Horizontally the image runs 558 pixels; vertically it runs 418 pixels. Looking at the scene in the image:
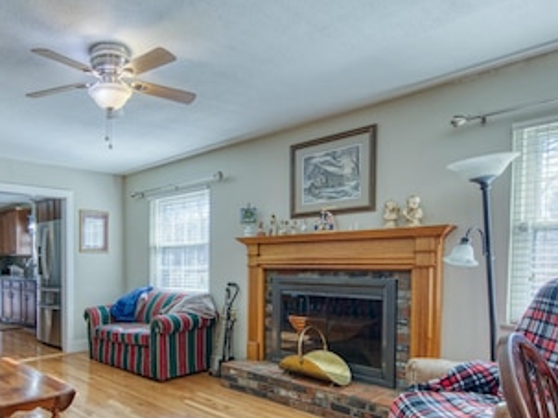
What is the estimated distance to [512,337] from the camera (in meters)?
1.23

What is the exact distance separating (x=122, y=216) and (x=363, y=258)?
11.2 ft

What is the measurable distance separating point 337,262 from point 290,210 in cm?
71

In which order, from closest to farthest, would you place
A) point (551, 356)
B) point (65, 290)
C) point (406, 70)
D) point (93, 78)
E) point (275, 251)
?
point (551, 356)
point (93, 78)
point (406, 70)
point (275, 251)
point (65, 290)

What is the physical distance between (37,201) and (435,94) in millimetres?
4695

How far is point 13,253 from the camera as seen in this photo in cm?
649

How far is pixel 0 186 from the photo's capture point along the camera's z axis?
171 inches

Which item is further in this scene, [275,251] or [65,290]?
[65,290]

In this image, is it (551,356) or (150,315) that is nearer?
(551,356)

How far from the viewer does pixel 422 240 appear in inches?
136

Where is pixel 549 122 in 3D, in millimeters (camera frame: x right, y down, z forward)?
(1487, -459, 3227)

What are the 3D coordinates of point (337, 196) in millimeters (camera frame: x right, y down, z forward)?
(418, -75, 3981)

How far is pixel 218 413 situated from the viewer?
123 inches

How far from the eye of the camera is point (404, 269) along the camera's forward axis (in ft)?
11.6

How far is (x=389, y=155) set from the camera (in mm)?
3778

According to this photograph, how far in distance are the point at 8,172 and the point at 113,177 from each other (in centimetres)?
145

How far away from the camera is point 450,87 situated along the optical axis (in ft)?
11.8

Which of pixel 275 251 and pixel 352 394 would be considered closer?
pixel 352 394

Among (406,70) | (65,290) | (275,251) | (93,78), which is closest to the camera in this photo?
(93,78)

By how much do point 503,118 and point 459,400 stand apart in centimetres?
183

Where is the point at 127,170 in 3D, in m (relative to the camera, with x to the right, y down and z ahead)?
(-1.99, -0.51, 5.52)

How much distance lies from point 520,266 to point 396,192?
916 millimetres

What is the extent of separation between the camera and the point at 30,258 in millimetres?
6475
